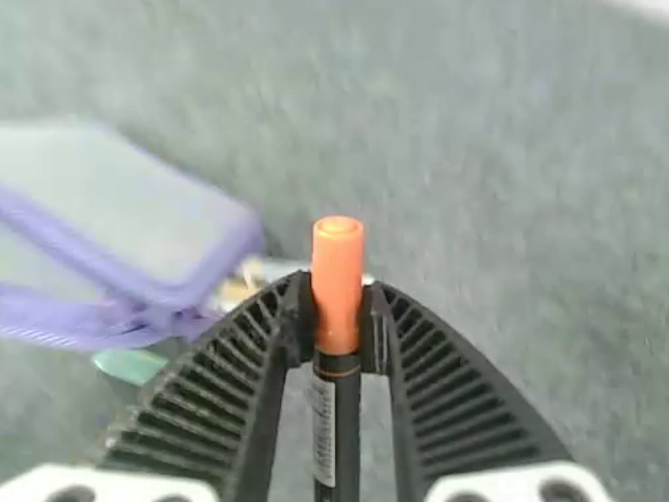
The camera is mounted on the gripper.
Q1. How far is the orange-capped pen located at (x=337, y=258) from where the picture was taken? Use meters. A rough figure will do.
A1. About 0.12 meters

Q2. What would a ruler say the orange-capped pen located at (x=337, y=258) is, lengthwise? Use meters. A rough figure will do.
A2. About 0.03 meters

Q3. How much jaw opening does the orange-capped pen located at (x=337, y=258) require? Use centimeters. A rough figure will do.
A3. About 1 centimeter

